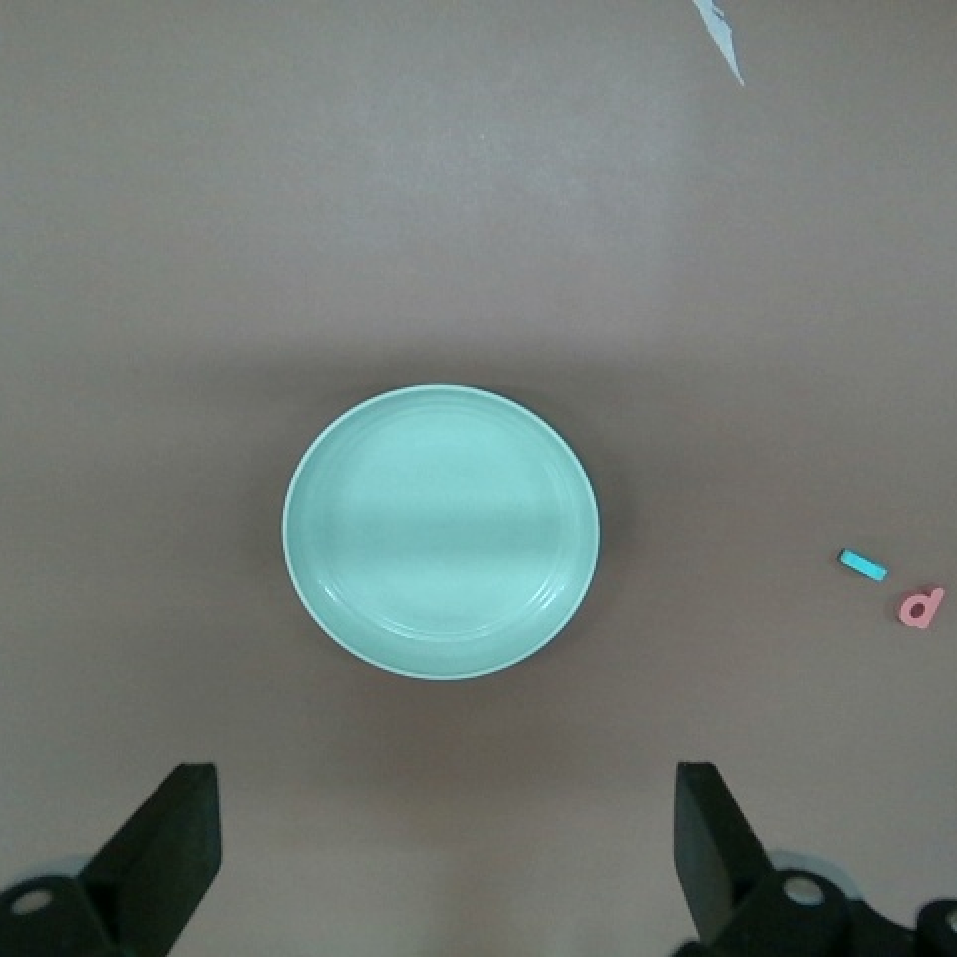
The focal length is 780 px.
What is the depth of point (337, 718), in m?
0.550
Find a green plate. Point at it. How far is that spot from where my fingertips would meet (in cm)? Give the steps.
Where the fingertips would meet: pixel (450, 779), depth ≈ 16.4 cm
Green plate: pixel (441, 513), depth ≈ 50.6 cm
Ahead = object depth - fingertip depth = 50.6 - 16.4 = 34.2 cm
Right of the fingertips ≈ -2.7 cm
Down from the fingertips ≈ -4.5 cm
Straight-line distance = sqrt(ahead^2 + right^2 + down^2) = sqrt(34.2^2 + (-2.7)^2 + (-4.5)^2) = 34.6 cm
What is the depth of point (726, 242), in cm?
46.6
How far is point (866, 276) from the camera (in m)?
0.474
